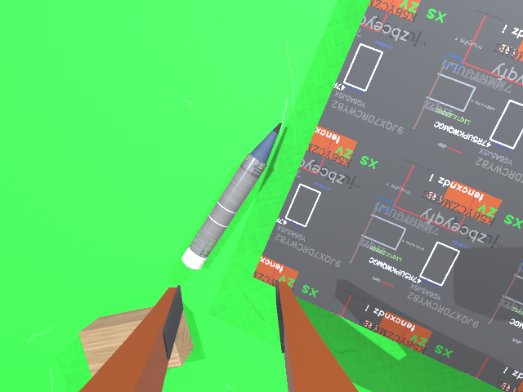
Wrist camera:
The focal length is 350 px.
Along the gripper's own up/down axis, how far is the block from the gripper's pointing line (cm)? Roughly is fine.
It's 6 cm down.

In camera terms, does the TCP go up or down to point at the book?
Up, toward the book.

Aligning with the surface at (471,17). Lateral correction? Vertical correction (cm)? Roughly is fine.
Shift it 10 cm right and 9 cm up.

